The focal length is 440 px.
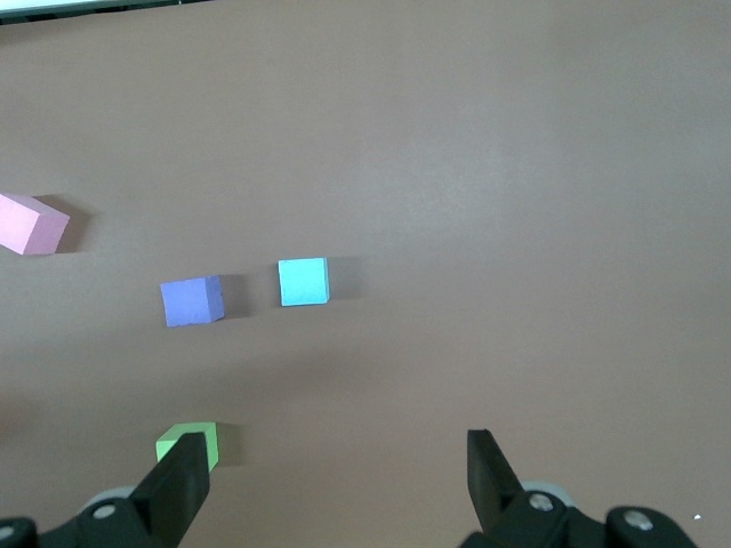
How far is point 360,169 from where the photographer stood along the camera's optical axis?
24.41 inches

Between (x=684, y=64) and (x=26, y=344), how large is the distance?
1.014 metres

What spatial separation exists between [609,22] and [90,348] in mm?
866

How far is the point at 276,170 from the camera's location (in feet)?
2.037

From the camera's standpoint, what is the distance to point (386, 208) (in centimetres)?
62.4

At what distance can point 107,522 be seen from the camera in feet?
0.323

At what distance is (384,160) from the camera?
0.619 m

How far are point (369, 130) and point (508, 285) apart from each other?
0.295 m

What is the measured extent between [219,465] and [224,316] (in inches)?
8.75

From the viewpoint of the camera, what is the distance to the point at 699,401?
0.640 meters

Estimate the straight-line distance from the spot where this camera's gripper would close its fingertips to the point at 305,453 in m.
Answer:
0.532

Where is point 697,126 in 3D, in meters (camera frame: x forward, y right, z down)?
(0.612, 0.460, -0.209)

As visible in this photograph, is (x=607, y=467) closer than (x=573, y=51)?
No

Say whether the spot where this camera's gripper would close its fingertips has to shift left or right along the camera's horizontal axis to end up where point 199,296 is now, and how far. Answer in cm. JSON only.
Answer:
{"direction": "left", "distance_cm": 20.6}

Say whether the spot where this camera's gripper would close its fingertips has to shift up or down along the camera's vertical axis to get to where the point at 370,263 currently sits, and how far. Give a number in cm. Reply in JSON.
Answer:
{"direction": "up", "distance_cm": 7.8}

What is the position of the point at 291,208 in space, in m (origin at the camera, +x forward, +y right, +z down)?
(0.624, -0.108, -0.095)

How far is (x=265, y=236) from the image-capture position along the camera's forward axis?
24.69 inches

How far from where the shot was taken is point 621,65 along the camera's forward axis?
1.991 ft

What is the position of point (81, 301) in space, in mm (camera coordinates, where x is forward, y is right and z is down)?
(633, -414, 38)

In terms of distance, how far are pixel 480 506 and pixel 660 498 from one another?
70.6 cm

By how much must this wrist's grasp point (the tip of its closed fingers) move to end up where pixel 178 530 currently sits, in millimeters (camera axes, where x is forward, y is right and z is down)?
(-40, -43, 12)

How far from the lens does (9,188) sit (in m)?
0.623

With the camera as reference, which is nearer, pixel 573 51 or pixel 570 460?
pixel 573 51

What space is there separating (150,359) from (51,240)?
0.696 ft
